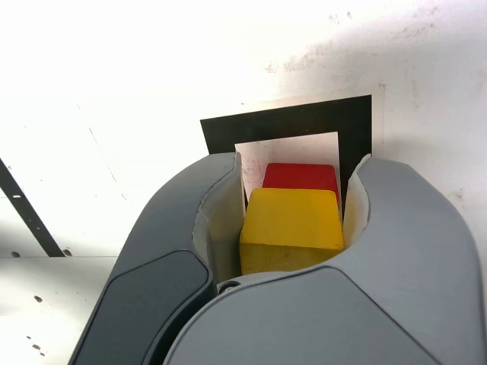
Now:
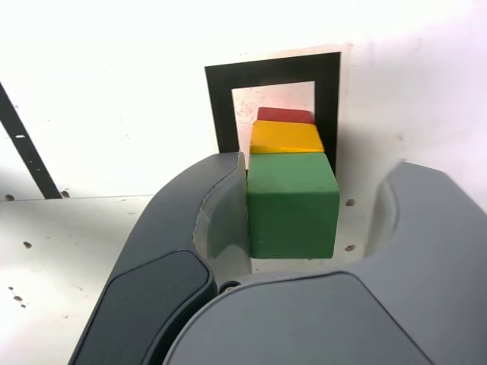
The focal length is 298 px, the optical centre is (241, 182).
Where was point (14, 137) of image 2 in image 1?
[11, 197]
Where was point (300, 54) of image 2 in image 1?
[318, 100]
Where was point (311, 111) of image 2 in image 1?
[335, 166]
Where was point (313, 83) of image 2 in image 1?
[336, 133]
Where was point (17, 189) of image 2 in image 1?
[21, 247]
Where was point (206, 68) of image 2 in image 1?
[202, 121]
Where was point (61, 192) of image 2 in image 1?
[63, 251]
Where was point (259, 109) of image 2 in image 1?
[269, 165]
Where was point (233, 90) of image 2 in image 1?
[236, 145]
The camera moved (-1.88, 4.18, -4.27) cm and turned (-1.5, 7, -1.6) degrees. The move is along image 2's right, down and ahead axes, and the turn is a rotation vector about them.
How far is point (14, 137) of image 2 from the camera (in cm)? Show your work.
Match in image 1: (11, 197)
Lens distortion: small
Without the rotation = (11, 197) rotated by (1.5, -7, 1.6) degrees = (-54, 183)
Parallax in x = -54 - 14 = -68 px
Pixels from centre = -54 - 241 = -295 px
Depth = (focal length × move right - pixels from centre × move ahead) / parallax = (298 × (-1.88) - (-295) × (-4.27)) / (-68) = (-560.24 - 1259.65) / (-68) = -1819.89 / (-68) = 26.8 cm
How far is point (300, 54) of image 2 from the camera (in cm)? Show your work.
Match in image 1: (318, 100)
Lens distortion: small
Without the rotation = (318, 100) rotated by (1.5, -7, 1.6) degrees = (283, 95)
Parallax in y = 95 - 54 = 41 px
Pixels from centre = 95 - 182 = -87 px
Depth = (focal length × move down - pixels from centre × move ahead) / parallax = (298 × 4.18 - (-87) × (-4.27)) / 41 = (1245.64 - 371.49) / 41 = 874.15 / 41 = 21.3 cm
